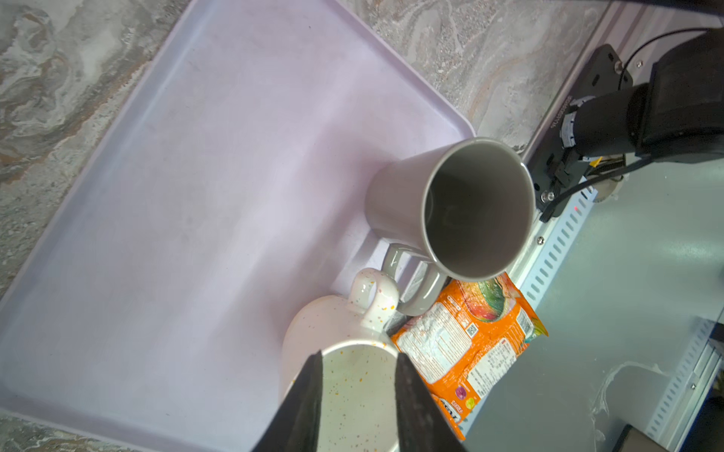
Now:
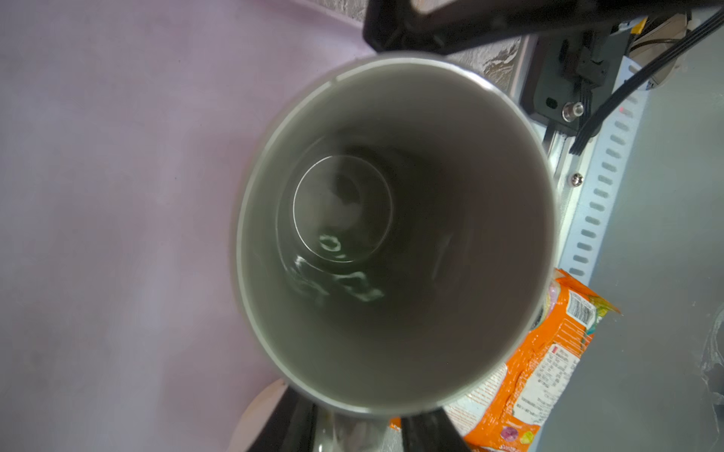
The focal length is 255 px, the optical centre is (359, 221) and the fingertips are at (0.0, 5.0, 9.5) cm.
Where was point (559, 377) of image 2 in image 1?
[501, 363]
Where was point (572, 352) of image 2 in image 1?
[513, 349]
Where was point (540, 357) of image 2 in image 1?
[493, 344]
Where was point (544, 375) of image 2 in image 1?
[492, 358]
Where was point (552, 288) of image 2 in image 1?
[511, 298]
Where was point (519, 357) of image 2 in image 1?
[480, 339]
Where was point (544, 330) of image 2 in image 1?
[500, 326]
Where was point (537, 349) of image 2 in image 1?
[492, 337]
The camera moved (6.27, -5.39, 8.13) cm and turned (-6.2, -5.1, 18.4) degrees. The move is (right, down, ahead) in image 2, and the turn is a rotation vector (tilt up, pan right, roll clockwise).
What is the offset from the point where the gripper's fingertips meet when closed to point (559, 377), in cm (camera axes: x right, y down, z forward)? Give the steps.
Same point in image 1: (501, 363)
Lens distortion: small
Corrected for the turn = (501, 363) rotated by (6.2, 5.1, -18.4) degrees = (560, 281)
Shift in y = 281 - 377 = -96 px
Pixels from centre = 281 - 221 = 60 px
Depth = (focal length * move down - pixels from centre * move ahead) / shift = (255 * (-5.39) - 60 * 8.13) / (-96) = (-1374.45 - 487.8) / (-96) = -1862.25 / (-96) = 19.4 cm
Right of the camera: about 15.3 cm
Down from the camera: about 11.2 cm
From the fingertips = (right, down, depth) - fingertips = (15.3, 11.2, 19.4) - (0.0, 5.0, 9.5) = (15.3, 6.2, 9.9) cm
Between the fingers? no
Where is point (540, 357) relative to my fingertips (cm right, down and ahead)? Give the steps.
Same point in image 1: (493, 344)
Lens distortion: small
Corrected for the turn = (493, 344) rotated by (6.2, 5.1, -18.4) degrees = (547, 266)
Shift in y = 266 - 357 = -91 px
Pixels from centre = 266 - 221 = 45 px
Depth = (focal length * move down - pixels from centre * move ahead) / shift = (255 * (-5.39) - 45 * 8.13) / (-91) = (-1374.45 - 365.85) / (-91) = -1740.3 / (-91) = 19.1 cm
Right of the camera: about 13.7 cm
Down from the camera: about 9.6 cm
From the fingertips = (right, down, depth) - fingertips = (13.7, 9.6, 19.1) - (0.0, 5.0, 9.5) = (13.7, 4.6, 9.6) cm
Between the fingers? no
